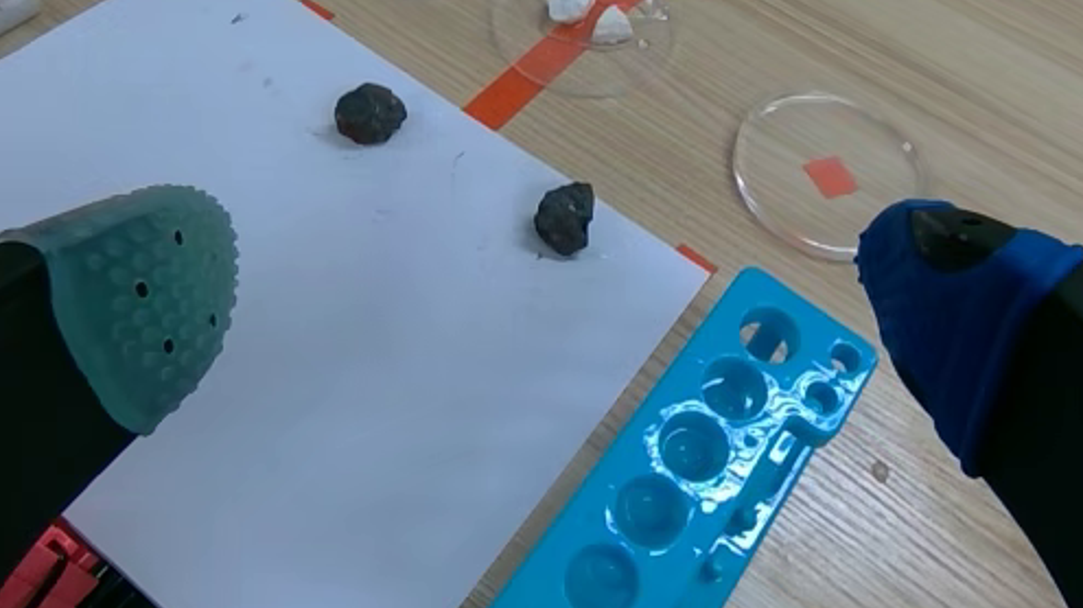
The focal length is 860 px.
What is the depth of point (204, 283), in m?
0.106
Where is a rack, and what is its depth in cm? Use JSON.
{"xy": [672, 506], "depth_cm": 23.1}
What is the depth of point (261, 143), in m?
0.360
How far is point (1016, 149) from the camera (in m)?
0.425
